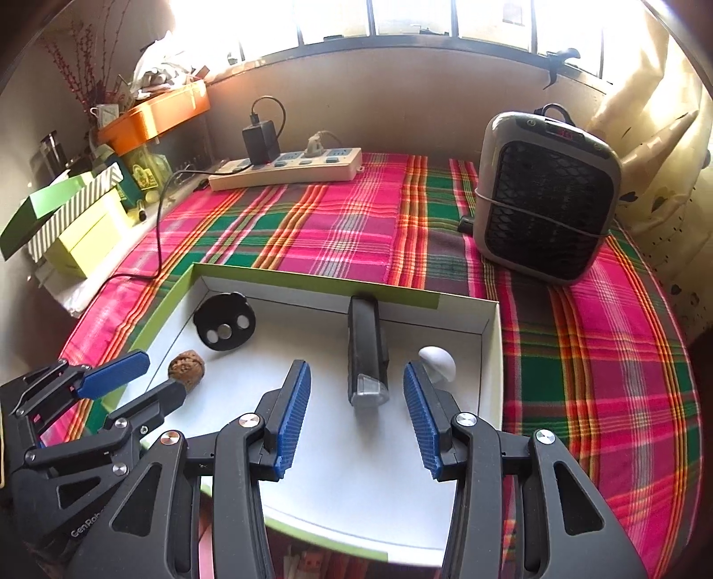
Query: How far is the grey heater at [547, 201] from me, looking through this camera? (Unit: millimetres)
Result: Approx. 154mm
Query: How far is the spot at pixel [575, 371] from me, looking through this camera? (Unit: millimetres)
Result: Approx. 148mm
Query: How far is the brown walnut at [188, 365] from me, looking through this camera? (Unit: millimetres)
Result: Approx. 158mm
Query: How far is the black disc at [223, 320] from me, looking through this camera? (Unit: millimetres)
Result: Approx. 181mm
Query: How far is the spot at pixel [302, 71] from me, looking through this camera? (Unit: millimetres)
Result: Approx. 377mm
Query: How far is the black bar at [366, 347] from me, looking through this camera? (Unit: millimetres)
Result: Approx. 152mm
